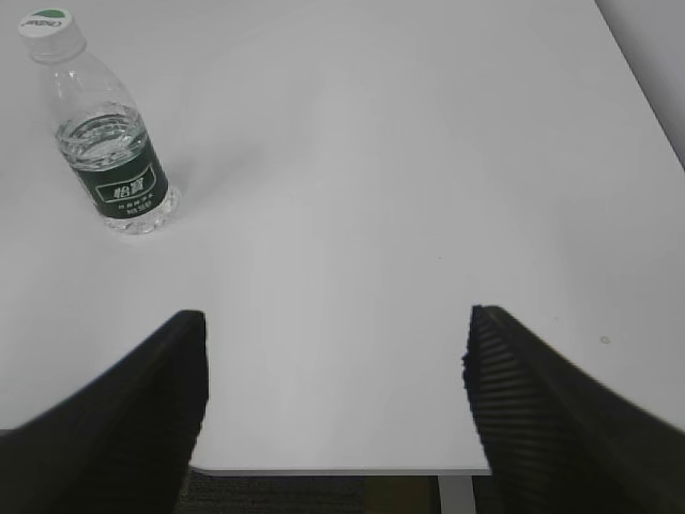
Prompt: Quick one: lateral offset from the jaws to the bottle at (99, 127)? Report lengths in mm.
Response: 156 millimeters to the left

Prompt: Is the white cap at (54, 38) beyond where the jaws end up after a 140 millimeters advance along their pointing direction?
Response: Yes

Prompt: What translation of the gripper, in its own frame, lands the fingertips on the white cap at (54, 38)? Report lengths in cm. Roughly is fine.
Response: 16 centimeters to the left, 5 centimeters up, 23 centimeters forward

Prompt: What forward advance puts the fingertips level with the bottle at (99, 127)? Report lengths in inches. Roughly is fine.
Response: Approx. 10 inches

